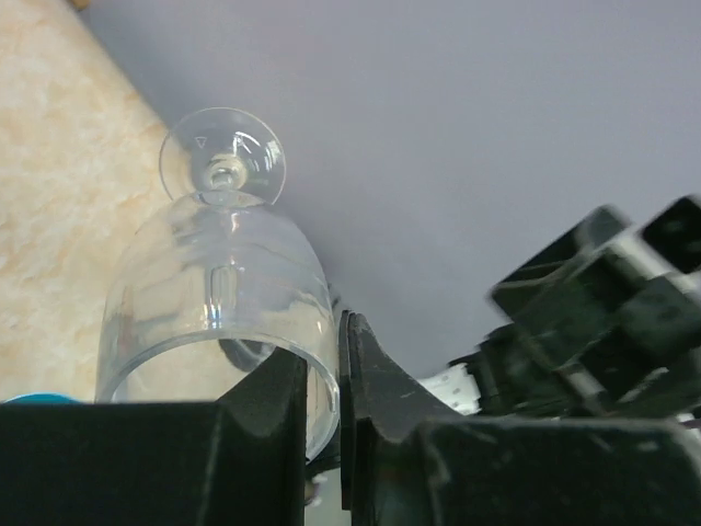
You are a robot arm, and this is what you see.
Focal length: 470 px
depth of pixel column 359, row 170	724 mm
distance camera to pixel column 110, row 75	638 mm
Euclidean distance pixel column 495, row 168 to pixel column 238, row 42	406 mm
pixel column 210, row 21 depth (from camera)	661 mm
